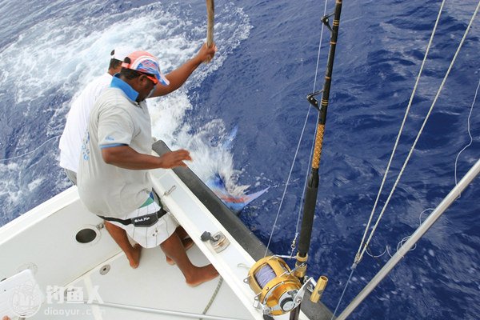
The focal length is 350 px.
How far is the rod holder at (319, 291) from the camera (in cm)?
171.1
